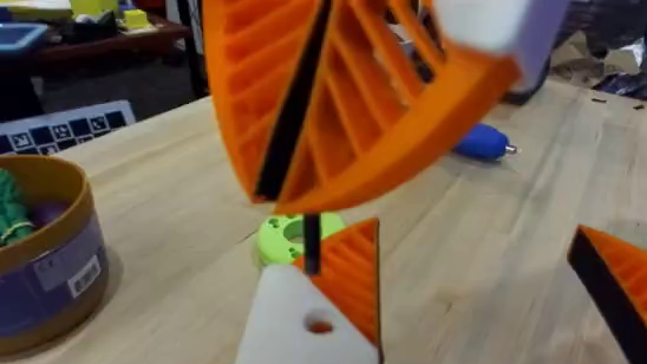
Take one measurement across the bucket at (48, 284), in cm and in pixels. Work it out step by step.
True size ≈ 14.5 cm
Edges: (54, 157), (54, 337)
Apparent size = 337 - 157 = 180 px
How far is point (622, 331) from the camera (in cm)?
13.4
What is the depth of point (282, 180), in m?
0.127
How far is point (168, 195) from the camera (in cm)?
49.2
